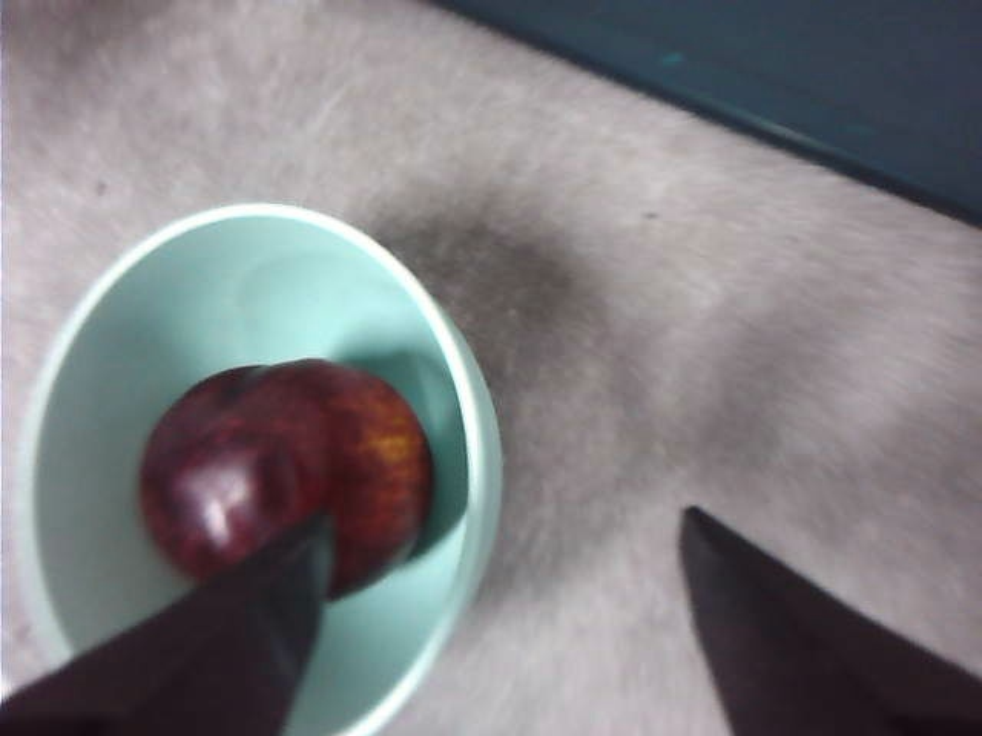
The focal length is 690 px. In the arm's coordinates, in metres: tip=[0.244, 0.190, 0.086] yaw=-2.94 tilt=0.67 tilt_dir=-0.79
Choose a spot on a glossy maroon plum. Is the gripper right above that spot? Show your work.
Glossy maroon plum: at (267, 445)
Going straight down, the gripper lands at: (595, 520)
Offset right in the image ≈ -0.054 m
Offset up in the image ≈ 0.016 m
Image right, in the arm's axes = (cos(yaw), sin(yaw)) = (cos(-2.94), sin(-2.94)) = (-0.980, -0.200)
Image up, in the arm's axes = (-sin(yaw), cos(yaw)) = (0.200, -0.980)
Move = offset right * image right + offset up * image up = -0.054 * (-0.980, -0.200) + 0.016 * (0.200, -0.980) = (0.056, -0.005) m
Goal = tip + move = (0.244, 0.190) + (0.056, -0.005) = (0.300, 0.185) m
Length of the move = sqrt(0.056^2 + (-0.005)^2) = 0.056 m
Lined up (within 0.02 m)? 0.056 >= 0.02, so no
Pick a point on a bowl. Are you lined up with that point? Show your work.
Bowl: at (240, 284)
Going straight down, the gripper lands at: (595, 520)
Offset right in the image ≈ -0.076 m
Offset up in the image ≈ 0.056 m
Image right, in the arm's axes = (cos(yaw), sin(yaw)) = (cos(-2.94), sin(-2.94)) = (-0.980, -0.200)
Image up, in the arm's axes = (-sin(yaw), cos(yaw)) = (0.200, -0.980)
Move = offset right * image right + offset up * image up = -0.076 * (-0.980, -0.200) + 0.056 * (0.200, -0.980) = (0.086, -0.040) m
Goal = tip + move = (0.244, 0.190) + (0.086, -0.040) = (0.330, 0.150) m
Length of the move = sqrt(0.086^2 + (-0.040)^2) = 0.095 m
Lined up (within 0.02 m)? 0.095 >= 0.02, so no
